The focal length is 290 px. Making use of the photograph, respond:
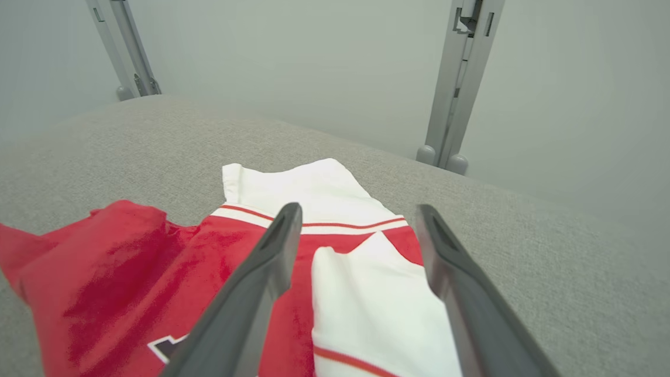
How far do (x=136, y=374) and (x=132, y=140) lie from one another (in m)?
0.317

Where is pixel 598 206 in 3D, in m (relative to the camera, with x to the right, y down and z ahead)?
(0.490, 0.034, 0.504)

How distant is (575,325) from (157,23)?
1.114 meters

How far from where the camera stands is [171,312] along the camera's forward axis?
0.176 meters

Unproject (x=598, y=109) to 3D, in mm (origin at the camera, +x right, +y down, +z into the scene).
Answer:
(424, -127, 433)

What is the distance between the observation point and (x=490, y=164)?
1.888ft

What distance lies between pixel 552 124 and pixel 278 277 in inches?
22.65

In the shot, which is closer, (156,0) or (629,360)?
(629,360)

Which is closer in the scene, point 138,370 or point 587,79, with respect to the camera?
point 138,370

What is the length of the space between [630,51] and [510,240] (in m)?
0.394

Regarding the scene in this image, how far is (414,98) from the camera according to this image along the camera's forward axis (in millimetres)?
583

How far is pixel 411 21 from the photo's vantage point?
0.514 metres

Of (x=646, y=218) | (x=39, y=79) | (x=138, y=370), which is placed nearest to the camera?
(x=138, y=370)

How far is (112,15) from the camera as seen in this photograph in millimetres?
854

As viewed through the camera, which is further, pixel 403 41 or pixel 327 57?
pixel 327 57

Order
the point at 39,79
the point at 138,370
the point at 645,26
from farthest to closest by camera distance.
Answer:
the point at 39,79 → the point at 645,26 → the point at 138,370

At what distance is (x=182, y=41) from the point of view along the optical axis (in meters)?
0.840

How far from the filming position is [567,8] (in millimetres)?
393

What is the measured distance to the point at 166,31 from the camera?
2.801 ft

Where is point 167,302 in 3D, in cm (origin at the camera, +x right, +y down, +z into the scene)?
(-10.2, 7.0, 17.9)

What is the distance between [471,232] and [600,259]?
10.5cm

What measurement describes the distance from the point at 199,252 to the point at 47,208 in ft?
0.617

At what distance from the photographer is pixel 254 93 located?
80.1 centimetres
